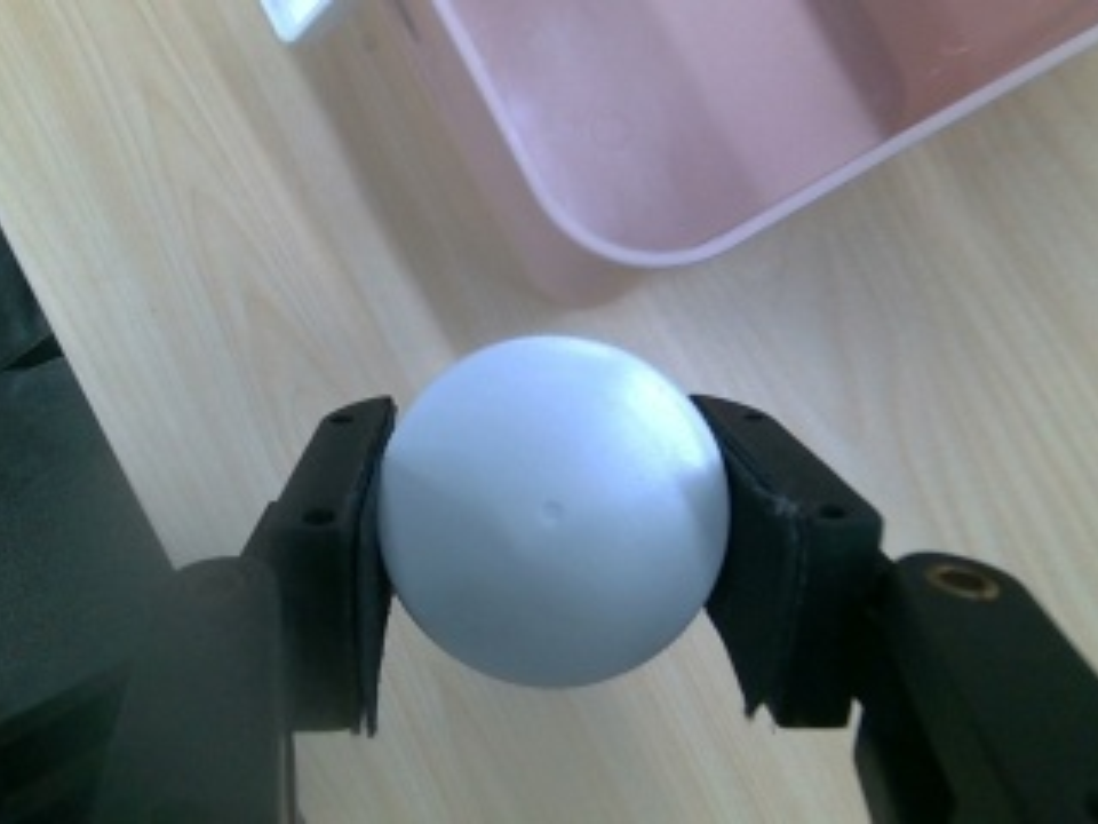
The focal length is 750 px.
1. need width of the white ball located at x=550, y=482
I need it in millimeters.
Roughly 40 mm.
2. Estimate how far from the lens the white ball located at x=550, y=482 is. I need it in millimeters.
Roughly 83 mm.
